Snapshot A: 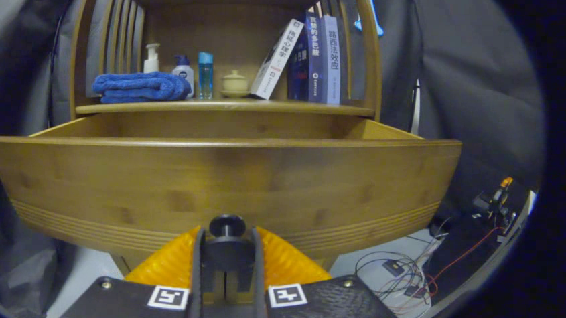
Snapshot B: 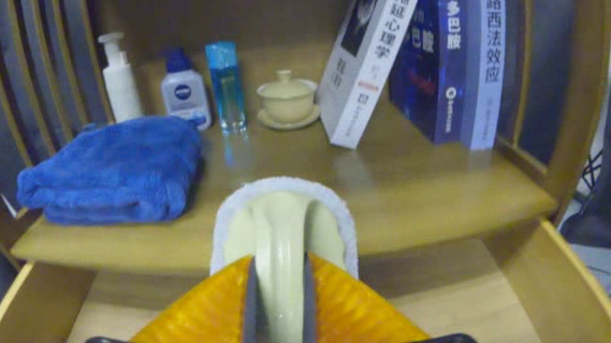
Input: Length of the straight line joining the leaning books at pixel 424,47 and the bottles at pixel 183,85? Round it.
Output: 32 centimeters
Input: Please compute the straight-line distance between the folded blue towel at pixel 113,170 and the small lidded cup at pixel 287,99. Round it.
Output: 24 centimeters
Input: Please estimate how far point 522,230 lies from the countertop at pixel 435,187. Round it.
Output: 11 centimeters
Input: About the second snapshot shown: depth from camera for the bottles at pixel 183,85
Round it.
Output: 44 centimeters
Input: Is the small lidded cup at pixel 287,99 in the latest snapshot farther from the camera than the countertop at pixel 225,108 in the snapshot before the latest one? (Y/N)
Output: Y
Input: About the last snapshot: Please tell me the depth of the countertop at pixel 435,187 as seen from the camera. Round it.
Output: 33 centimeters
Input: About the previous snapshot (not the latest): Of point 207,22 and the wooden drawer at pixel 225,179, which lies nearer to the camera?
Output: the wooden drawer at pixel 225,179
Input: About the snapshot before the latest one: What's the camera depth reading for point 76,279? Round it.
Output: 30 centimeters
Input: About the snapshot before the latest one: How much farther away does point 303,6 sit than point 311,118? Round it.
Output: 11 centimeters
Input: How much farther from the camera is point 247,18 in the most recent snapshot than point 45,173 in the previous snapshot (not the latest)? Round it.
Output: 36 centimeters
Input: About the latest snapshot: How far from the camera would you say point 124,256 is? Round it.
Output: 27 centimeters
